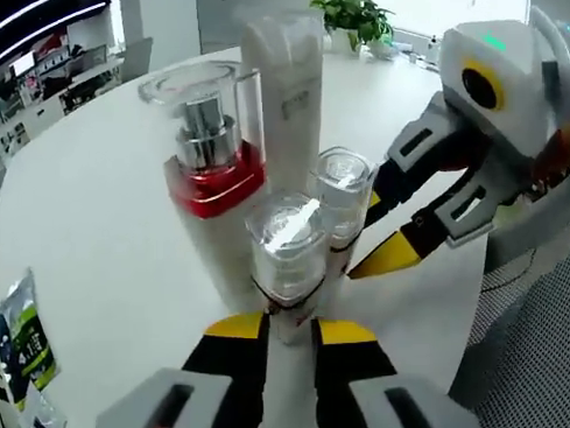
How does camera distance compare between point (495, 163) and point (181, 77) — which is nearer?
point (181, 77)

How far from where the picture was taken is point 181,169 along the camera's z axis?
9.0 cm

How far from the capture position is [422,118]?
5.40 inches

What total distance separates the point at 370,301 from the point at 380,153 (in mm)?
229

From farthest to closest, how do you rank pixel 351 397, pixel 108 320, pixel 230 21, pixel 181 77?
pixel 230 21 → pixel 108 320 → pixel 181 77 → pixel 351 397

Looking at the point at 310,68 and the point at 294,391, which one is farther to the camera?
the point at 294,391

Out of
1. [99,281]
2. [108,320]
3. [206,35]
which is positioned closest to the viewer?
[108,320]

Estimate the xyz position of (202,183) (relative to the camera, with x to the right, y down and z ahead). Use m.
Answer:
(-0.031, -0.011, 0.087)

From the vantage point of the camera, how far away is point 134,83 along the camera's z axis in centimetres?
71.9

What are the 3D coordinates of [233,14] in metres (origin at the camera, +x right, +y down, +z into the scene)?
(-0.681, -2.606, 2.389)

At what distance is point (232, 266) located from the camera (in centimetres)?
11.7

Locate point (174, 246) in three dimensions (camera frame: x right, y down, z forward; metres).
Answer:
(-0.108, 0.032, 0.222)

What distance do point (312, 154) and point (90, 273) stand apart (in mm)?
249

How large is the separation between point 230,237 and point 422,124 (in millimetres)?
138

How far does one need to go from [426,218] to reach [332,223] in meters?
0.063

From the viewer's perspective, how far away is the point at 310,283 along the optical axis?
10.2cm

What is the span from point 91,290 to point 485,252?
0.424m

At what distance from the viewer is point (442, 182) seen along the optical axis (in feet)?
0.952

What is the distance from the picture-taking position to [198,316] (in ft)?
0.578

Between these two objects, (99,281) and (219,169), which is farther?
(99,281)

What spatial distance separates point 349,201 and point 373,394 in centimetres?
7.4

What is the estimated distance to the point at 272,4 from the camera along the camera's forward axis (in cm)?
210.8

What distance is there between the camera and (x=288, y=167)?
0.424ft
